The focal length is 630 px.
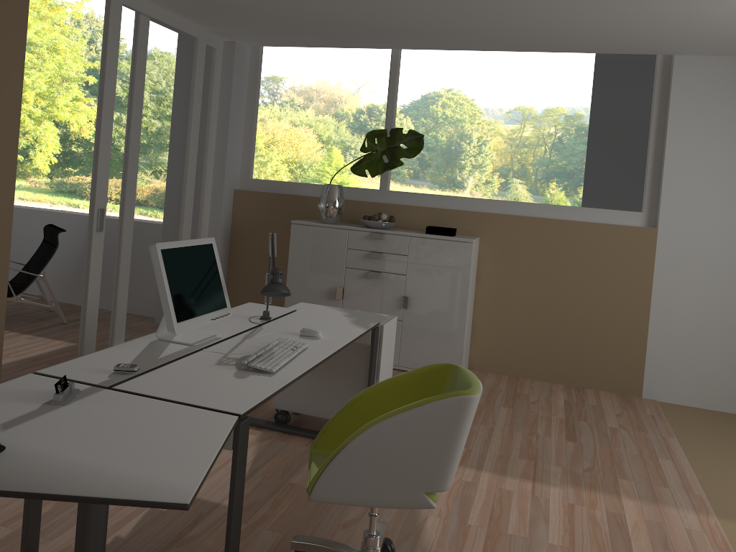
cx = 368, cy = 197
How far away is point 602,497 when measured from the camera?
313cm

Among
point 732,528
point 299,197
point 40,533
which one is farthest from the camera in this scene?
point 299,197

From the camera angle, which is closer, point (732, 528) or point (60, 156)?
point (732, 528)

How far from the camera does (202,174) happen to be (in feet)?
18.3

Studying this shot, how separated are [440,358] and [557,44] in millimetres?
2564

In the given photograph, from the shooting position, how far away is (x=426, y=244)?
4.95 m

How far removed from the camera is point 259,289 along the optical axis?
18.9 ft

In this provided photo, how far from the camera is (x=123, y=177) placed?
14.8 ft

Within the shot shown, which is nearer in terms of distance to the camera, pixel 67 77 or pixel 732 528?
pixel 732 528

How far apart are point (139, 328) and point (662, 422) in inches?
150

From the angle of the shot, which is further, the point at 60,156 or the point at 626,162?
the point at 60,156

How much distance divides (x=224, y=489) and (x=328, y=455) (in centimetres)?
87

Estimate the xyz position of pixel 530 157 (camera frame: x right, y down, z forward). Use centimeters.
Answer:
(134, -33, 520)

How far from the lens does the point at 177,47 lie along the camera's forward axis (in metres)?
4.98

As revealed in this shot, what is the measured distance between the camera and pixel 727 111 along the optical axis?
469 cm

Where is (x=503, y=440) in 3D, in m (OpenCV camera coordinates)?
(0.80, 1.44, 3.75)

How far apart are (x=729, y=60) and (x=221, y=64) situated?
4126 millimetres

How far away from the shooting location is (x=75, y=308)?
243 inches

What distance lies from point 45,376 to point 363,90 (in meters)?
3.93

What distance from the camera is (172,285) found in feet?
8.59

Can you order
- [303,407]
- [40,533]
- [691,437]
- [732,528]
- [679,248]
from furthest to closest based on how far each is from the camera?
[679,248] > [691,437] > [303,407] > [732,528] > [40,533]

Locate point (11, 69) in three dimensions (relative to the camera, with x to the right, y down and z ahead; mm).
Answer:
(-1896, -684, 3367)

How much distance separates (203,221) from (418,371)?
3.71 metres
